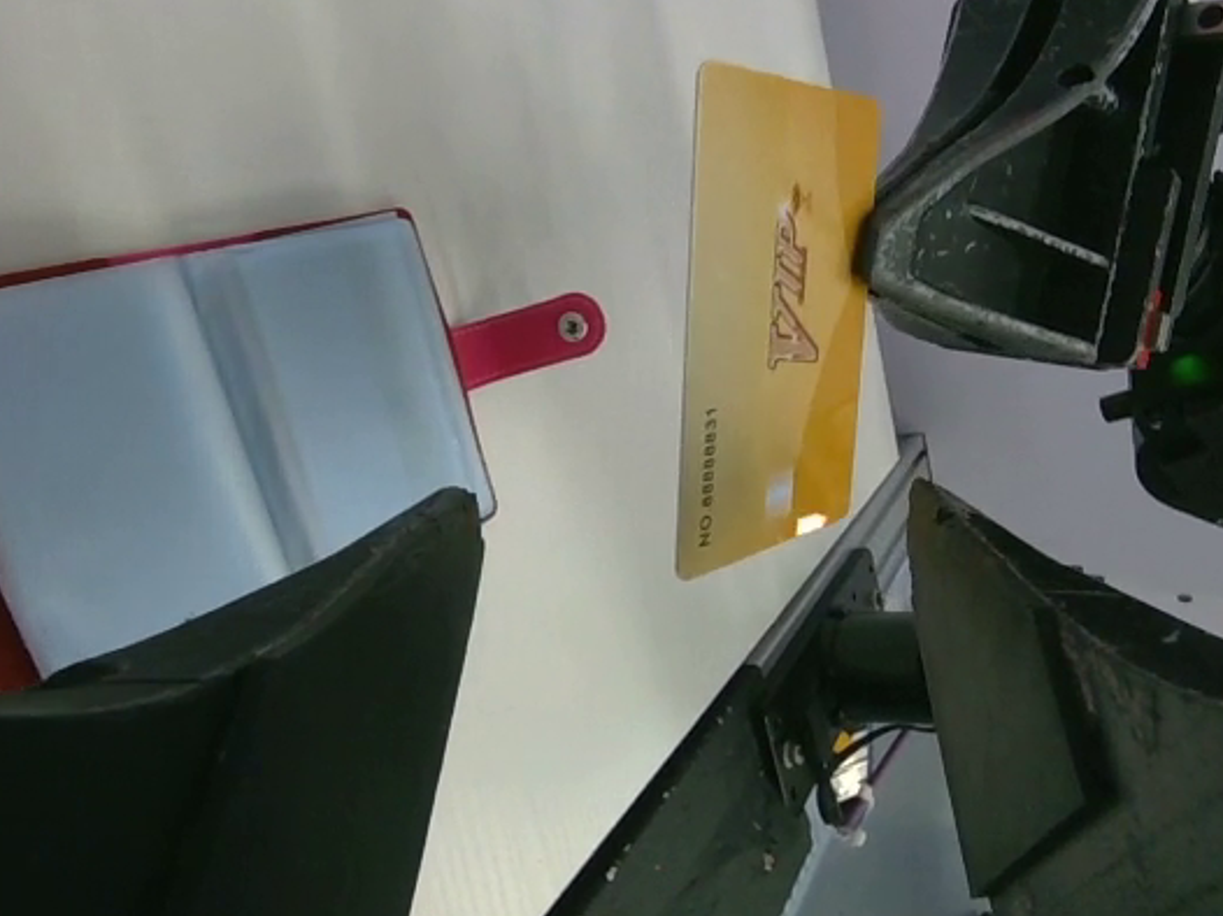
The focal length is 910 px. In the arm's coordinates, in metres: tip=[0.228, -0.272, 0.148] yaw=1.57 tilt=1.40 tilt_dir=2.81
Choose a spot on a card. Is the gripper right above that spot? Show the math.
Card: pixel (789, 149)
Spot straight below the gripper: (216, 557)
Error right in the image ≈ -0.001 m
Error up in the image ≈ 0.060 m
Image right, in the arm's axes = (cos(yaw), sin(yaw)) = (cos(1.57), sin(1.57)) = (0.001, 1.000)
Image up, in the arm's axes = (-sin(yaw), cos(yaw)) = (-1.000, 0.001)
Move = error right * image right + error up * image up = -0.001 * (0.001, 1.000) + 0.060 * (-1.000, 0.001) = (-0.060, -0.001) m
New position = tip + move = (0.228, -0.272) + (-0.060, -0.001) = (0.168, -0.273) m
Distance to move = sqrt((-0.060)^2 + (-0.001)^2) = 0.060 m
Lined up (within 0.02 m)? 0.060 >= 0.02, so no
